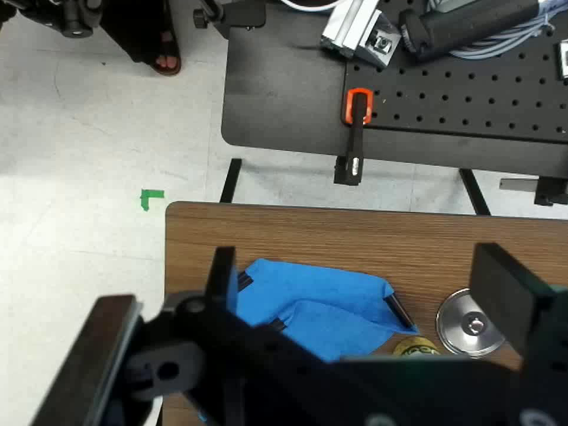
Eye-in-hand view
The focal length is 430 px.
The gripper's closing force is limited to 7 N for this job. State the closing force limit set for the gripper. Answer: 7 N
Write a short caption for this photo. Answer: A robot gripper hovers over a wooden table with a blue cloth and a round metal lid, next to a black workbench.
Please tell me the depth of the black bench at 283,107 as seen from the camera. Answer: ~555 millimeters.
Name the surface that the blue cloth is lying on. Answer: A brown wood-grain tabletop
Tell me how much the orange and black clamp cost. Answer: I can't tell what the clamp cost from a photo.
